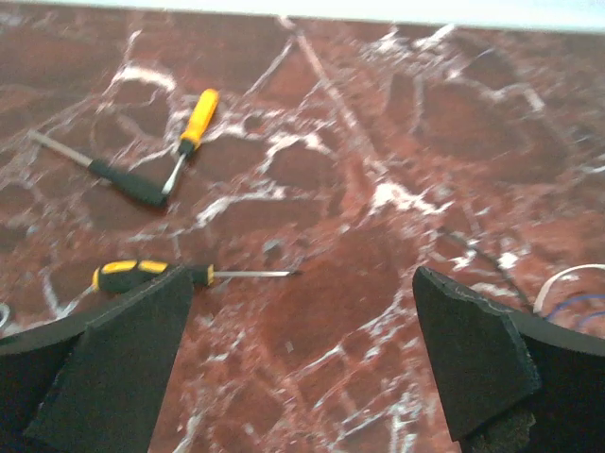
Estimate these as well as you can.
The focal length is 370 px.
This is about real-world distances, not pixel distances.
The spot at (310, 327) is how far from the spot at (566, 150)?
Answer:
Close to 397 millimeters.
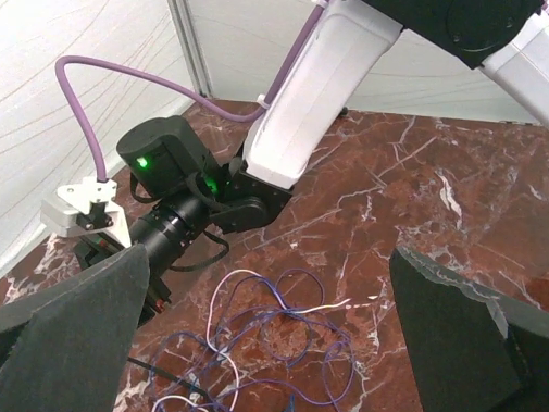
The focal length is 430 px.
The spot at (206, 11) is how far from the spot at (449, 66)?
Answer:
Close to 492 millimeters.
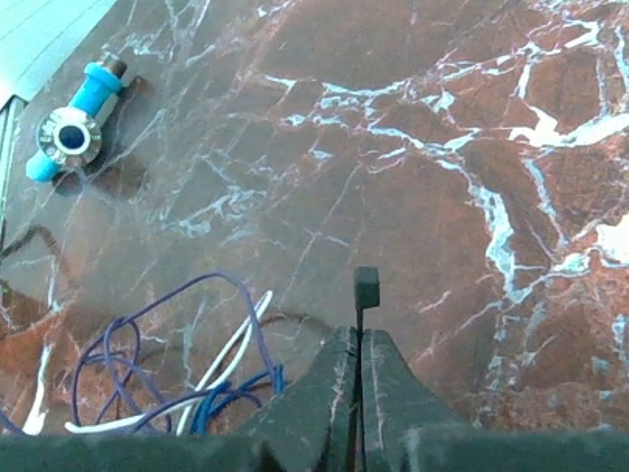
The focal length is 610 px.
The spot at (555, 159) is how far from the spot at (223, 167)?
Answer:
Close to 176 millimeters.
